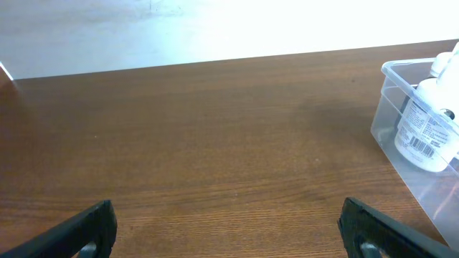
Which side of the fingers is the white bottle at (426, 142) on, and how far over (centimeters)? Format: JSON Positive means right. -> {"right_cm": 20.0}
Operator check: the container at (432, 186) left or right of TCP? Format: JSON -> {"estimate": "right"}
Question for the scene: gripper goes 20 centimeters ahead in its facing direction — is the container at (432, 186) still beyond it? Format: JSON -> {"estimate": false}
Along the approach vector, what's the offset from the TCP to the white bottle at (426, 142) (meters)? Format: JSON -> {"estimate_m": 0.134}
